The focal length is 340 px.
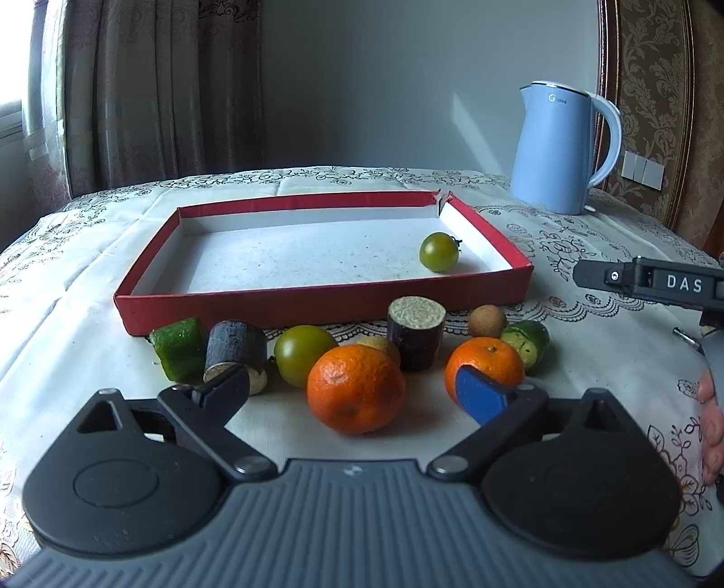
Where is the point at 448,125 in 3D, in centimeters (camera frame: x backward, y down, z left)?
(-101.9, -54.4, -32.4)

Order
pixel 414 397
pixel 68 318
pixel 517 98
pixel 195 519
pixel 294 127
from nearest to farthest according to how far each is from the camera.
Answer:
pixel 195 519, pixel 414 397, pixel 68 318, pixel 517 98, pixel 294 127

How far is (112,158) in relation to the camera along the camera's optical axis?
0.604 m

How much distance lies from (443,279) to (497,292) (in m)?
0.055

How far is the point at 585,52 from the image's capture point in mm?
687

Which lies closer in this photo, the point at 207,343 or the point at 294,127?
the point at 207,343

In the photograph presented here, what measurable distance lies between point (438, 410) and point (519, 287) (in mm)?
134

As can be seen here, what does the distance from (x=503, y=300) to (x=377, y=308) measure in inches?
4.19

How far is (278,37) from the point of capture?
1.020m

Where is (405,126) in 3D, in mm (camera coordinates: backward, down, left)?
(-1067, -555, -183)

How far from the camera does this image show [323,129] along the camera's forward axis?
3.818 ft

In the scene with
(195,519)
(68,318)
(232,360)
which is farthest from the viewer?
(68,318)

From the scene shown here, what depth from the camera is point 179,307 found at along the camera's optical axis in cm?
19.4

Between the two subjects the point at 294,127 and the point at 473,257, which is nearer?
the point at 473,257

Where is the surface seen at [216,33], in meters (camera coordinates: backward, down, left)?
(-0.865, -0.891, 0.477)

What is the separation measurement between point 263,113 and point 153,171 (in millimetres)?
600

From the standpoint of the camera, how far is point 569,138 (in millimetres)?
443

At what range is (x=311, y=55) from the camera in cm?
103.3

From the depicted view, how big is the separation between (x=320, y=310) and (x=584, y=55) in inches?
46.51

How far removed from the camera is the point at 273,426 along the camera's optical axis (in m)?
0.156

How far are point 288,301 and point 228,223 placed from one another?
0.640 ft

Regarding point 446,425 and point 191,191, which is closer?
point 446,425

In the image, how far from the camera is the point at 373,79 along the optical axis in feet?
3.345
